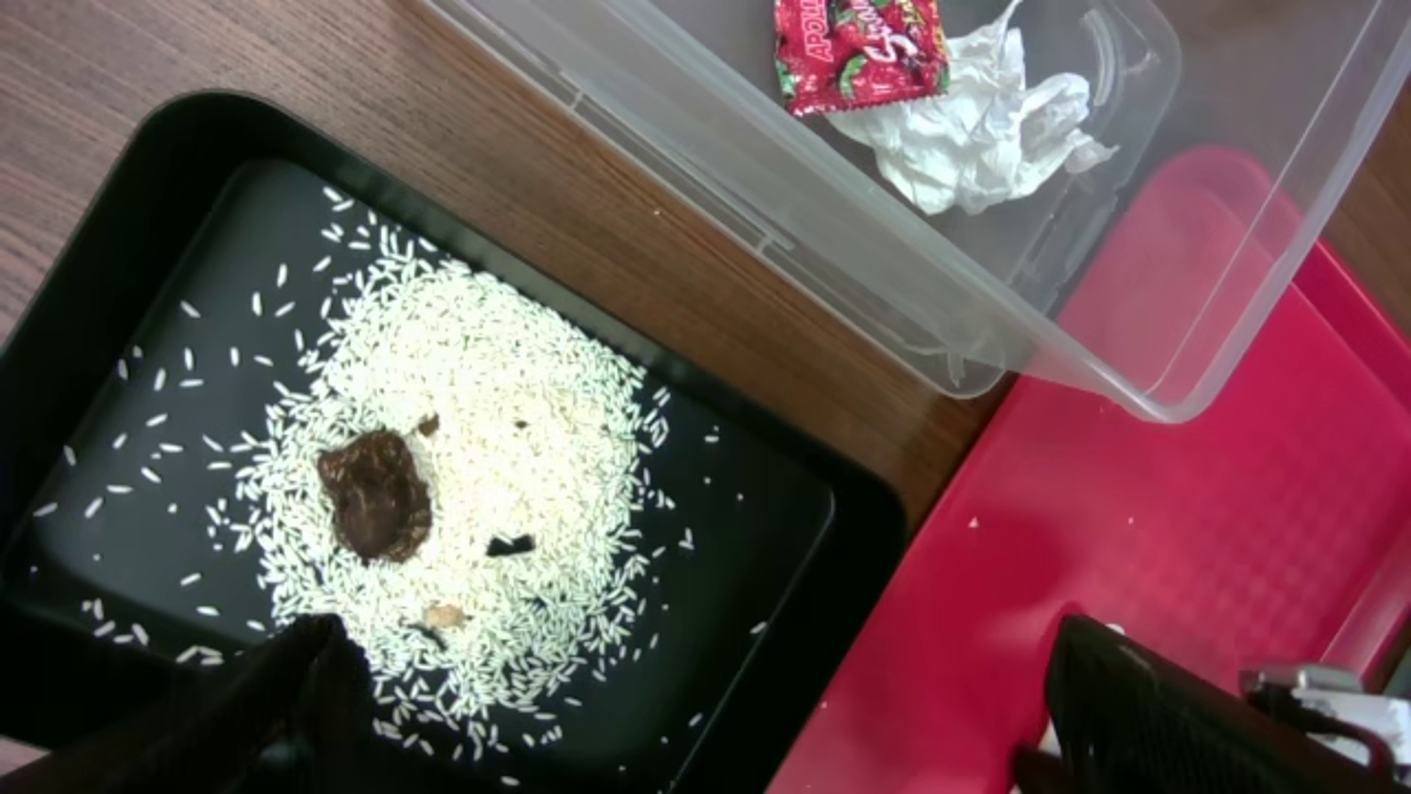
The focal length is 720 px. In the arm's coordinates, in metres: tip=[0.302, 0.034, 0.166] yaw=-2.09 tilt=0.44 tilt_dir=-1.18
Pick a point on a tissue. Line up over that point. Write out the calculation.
Tissue: at (973, 144)
Spot straight below the gripper: (571, 439)
Error right in the image ≈ 0.133 m
Error up in the image ≈ 0.105 m
Image right, in the arm's axes = (cos(yaw), sin(yaw)) = (cos(-2.09), sin(-2.09)) = (-0.496, -0.868)
Image up, in the arm's axes = (-sin(yaw), cos(yaw)) = (0.868, -0.496)
Move = error right × image right + error up × image up = 0.133 × (-0.496, -0.868) + 0.105 × (0.868, -0.496) = (0.025, -0.168) m
New position = tip + move = (0.302, 0.034) + (0.025, -0.168) = (0.327, -0.134) m
Distance to move = √(0.025² + (-0.168)²) = 0.170 m
Lined up before the move (within 0.02 m)? 0.170 ≥ 0.02, so no
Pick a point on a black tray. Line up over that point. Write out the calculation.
Black tray: at (208, 212)
Spot straight below the gripper: (571, 439)
Error right in the image ≈ -0.111 m
Error up in the image ≈ 0.075 m
Image right, in the arm's axes = (cos(yaw), sin(yaw)) = (cos(-2.09), sin(-2.09)) = (-0.496, -0.868)
Image up, in the arm's axes = (-sin(yaw), cos(yaw)) = (0.868, -0.496)
Move = error right × image right + error up × image up = -0.111 × (-0.496, -0.868) + 0.075 × (0.868, -0.496) = (0.120, 0.059) m
New position = tip + move = (0.302, 0.034) + (0.120, 0.059) = (0.422, 0.093) m
Distance to move = √(0.120² + 0.059²) = 0.134 m
Lined up before the move (within 0.02 m)? 0.134 ≥ 0.02, so no
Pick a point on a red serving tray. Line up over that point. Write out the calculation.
Red serving tray: at (1213, 530)
Spot straight below the gripper: (571, 439)
Error right in the image ≈ 0.323 m
Error up in the image ≈ -0.061 m
Image right, in the arm's axes = (cos(yaw), sin(yaw)) = (cos(-2.09), sin(-2.09)) = (-0.496, -0.868)
Image up, in the arm's axes = (-sin(yaw), cos(yaw)) = (0.868, -0.496)
Move = error right × image right + error up × image up = 0.323 × (-0.496, -0.868) + (-0.061) × (0.868, -0.496) = (-0.213, -0.250) m
New position = tip + move = (0.302, 0.034) + (-0.213, -0.250) = (0.089, -0.216) m
Distance to move = √((-0.213)² + (-0.250)²) = 0.328 m
Lined up before the move (within 0.02 m)? 0.328 ≥ 0.02, so no
